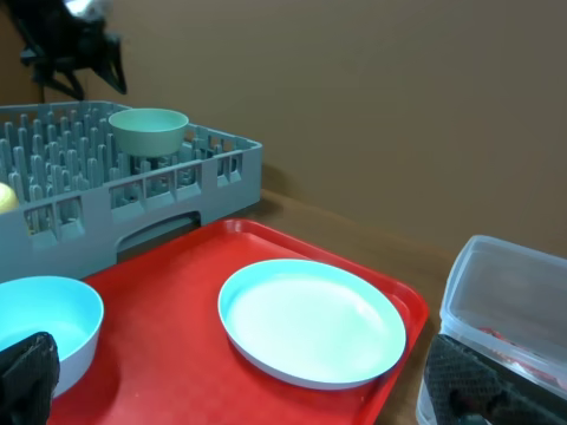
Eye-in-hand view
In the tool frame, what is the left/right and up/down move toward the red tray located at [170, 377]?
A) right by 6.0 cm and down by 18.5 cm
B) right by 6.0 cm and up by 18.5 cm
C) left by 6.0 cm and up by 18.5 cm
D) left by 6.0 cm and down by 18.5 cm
D
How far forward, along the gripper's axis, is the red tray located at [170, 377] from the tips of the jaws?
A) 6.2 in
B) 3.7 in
A
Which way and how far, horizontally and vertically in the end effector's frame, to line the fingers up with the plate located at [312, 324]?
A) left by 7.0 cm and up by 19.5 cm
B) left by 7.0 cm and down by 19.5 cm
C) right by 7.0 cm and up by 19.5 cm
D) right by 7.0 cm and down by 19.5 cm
D
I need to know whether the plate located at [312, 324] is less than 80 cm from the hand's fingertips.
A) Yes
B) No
A
